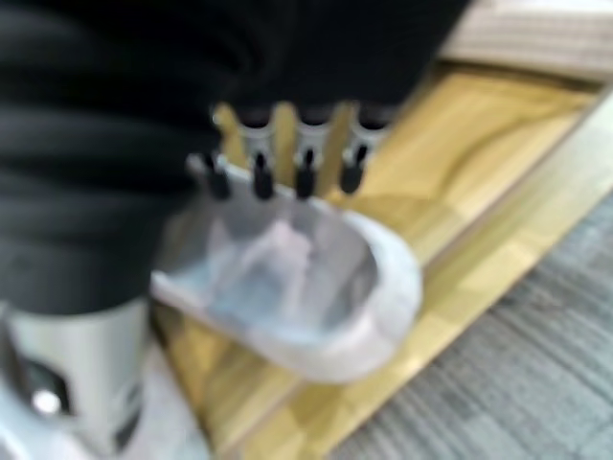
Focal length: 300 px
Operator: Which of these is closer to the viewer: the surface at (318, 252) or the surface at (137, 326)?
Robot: the surface at (137, 326)
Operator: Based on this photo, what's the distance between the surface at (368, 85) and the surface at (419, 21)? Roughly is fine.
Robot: 2 cm
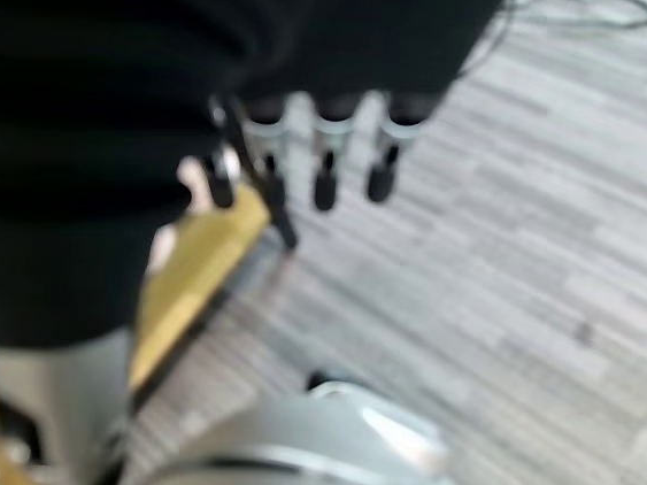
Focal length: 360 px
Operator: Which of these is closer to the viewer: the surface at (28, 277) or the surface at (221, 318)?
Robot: the surface at (28, 277)
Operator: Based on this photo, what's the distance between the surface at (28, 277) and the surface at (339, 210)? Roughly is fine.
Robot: 69 cm
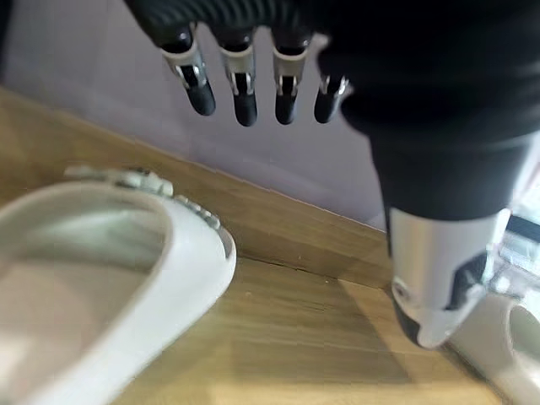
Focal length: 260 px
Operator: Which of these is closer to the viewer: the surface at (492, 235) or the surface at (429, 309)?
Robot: the surface at (492, 235)
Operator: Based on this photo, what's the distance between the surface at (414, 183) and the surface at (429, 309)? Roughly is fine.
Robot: 6 cm
